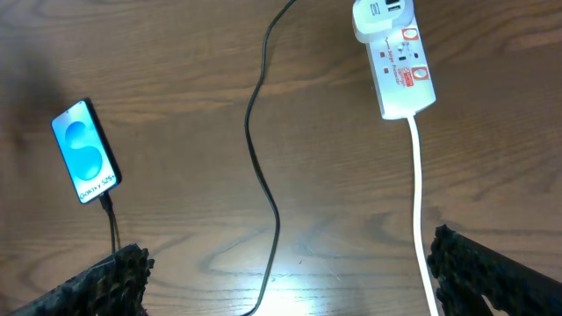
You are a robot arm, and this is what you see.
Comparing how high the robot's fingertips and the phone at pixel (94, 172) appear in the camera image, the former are lower.
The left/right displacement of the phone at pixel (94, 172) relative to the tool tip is 28 centimeters to the left.
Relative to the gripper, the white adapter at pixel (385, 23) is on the right.
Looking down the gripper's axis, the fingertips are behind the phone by 31 centimeters.
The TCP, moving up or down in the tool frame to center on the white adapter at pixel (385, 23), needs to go 8 centimeters up.
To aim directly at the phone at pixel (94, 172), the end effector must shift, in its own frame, down.
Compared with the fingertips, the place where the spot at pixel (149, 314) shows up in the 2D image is lower.
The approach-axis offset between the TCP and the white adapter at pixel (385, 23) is 30 centimeters.
